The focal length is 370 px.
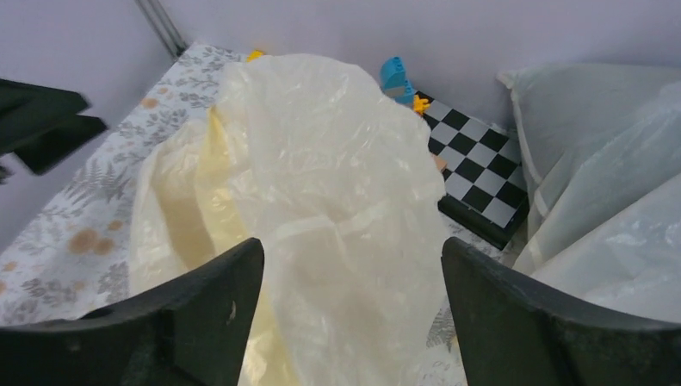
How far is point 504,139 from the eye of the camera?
58.6 centimetres

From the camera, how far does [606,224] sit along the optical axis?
0.324 m

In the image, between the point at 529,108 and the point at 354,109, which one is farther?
the point at 529,108

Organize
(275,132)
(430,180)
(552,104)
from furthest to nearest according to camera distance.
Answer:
(552,104) > (275,132) > (430,180)

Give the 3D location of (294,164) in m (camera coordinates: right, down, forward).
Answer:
(-0.030, -0.018, 0.245)

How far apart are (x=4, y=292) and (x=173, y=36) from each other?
0.583 metres

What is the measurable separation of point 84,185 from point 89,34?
277mm

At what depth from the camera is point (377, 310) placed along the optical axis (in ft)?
0.712

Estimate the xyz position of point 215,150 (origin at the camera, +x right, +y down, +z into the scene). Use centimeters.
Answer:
(-11.0, -3.7, 33.2)

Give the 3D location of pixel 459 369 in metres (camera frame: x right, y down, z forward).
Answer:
(0.153, 0.226, 0.467)

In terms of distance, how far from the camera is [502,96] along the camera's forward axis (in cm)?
59.1

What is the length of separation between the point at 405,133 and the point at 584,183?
0.249 metres

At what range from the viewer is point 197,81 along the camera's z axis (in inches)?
30.91

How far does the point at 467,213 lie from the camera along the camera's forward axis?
0.533 meters

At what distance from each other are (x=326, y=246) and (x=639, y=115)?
337 millimetres

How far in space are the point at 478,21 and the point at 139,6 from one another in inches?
26.17

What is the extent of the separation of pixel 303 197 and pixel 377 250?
0.187ft

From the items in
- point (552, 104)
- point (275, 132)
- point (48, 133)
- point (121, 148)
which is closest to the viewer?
point (275, 132)

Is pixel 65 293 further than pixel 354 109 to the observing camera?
Yes

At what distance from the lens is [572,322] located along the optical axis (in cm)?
6.2

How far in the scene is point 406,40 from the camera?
598mm

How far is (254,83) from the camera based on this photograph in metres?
0.301

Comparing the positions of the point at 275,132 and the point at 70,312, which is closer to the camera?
the point at 275,132
